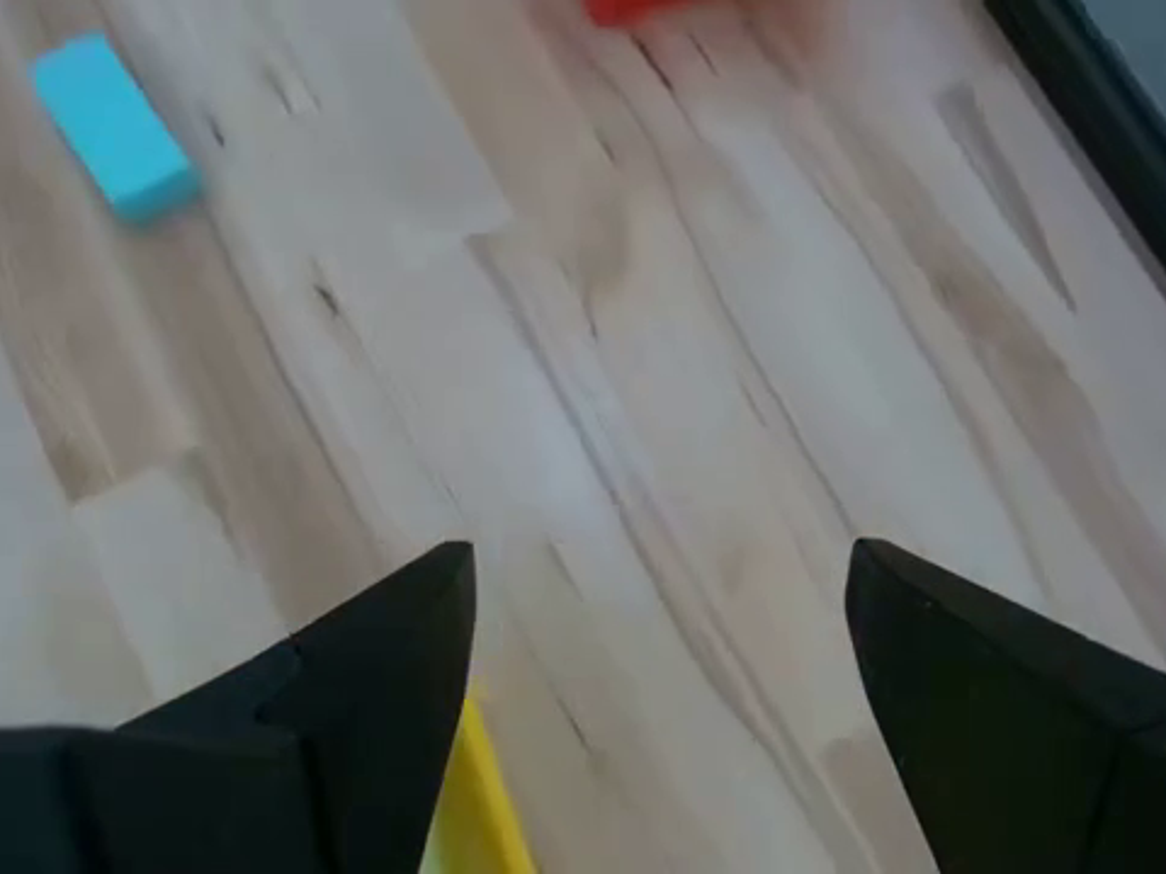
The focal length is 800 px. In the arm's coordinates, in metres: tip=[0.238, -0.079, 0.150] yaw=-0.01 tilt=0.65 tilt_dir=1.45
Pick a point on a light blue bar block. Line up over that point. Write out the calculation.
Light blue bar block: at (120, 137)
Where the gripper would land: (579, 634)
Offset right in the picture ≈ -0.158 m
Offset up in the picture ≈ 0.159 m
Picture right, in the arm's axes = (cos(yaw), sin(yaw)) = (cos(-0.01), sin(-0.01)) = (1.000, -0.010)
Picture up, in the arm's axes = (-sin(yaw), cos(yaw)) = (0.010, 1.000)
Move = offset right · picture right + offset up · picture up = -0.158 · (1.000, -0.010) + 0.159 · (0.010, 1.000) = (-0.156, 0.161) m
Target = tip + move = (0.238, -0.079) + (-0.156, 0.161) = (0.082, 0.082) m
Length of the move = √((-0.156)² + 0.161²) = 0.224 m
Lined up before the move (within 0.02 m)? 0.224 ≥ 0.02, so no
